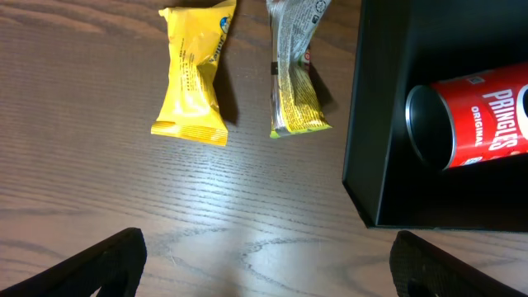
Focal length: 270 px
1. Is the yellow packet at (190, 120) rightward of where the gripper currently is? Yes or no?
no
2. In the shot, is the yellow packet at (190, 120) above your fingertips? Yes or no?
yes
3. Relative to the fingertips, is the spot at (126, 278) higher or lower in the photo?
lower
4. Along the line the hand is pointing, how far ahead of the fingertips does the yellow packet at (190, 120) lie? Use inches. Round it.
5in
